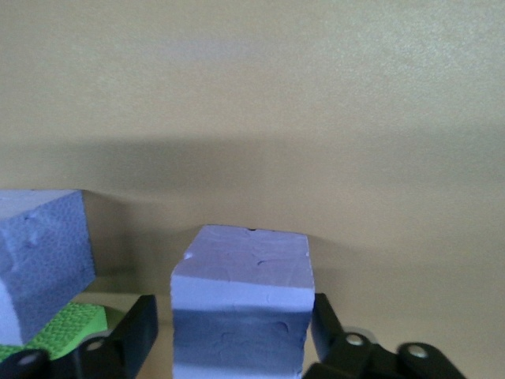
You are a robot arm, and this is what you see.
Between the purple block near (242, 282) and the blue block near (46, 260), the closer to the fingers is the purple block.
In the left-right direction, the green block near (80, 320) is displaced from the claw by 10 cm left.
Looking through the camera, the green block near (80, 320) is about 19 cm away.
